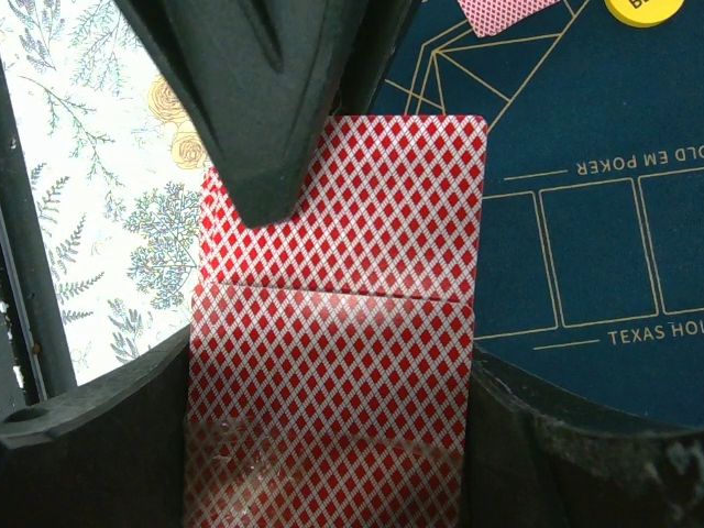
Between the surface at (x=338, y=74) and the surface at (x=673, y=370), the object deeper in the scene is the surface at (x=673, y=370).
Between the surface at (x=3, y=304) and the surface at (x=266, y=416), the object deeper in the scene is the surface at (x=3, y=304).
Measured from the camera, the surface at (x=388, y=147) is 108mm away.
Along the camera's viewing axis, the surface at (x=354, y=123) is 109mm out.
